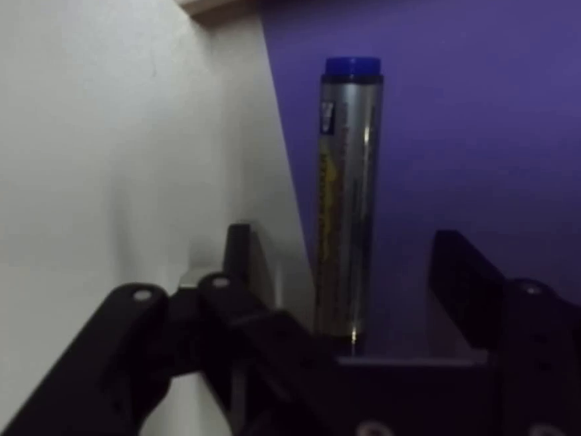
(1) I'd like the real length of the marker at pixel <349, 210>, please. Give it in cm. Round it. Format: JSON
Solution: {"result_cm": 9}
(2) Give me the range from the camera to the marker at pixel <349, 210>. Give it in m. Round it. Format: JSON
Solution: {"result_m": 0.15}
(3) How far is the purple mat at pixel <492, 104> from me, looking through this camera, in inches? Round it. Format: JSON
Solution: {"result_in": 6}
